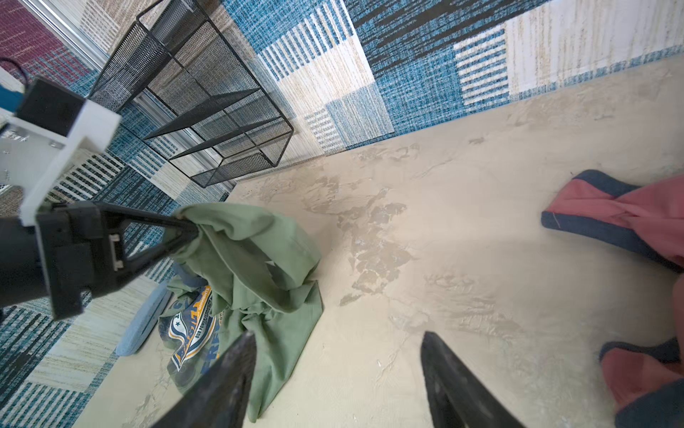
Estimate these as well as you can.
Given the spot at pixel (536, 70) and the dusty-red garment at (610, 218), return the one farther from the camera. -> spot at pixel (536, 70)
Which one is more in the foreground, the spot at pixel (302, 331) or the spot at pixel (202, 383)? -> spot at pixel (202, 383)
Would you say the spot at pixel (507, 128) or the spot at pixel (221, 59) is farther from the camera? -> spot at pixel (221, 59)
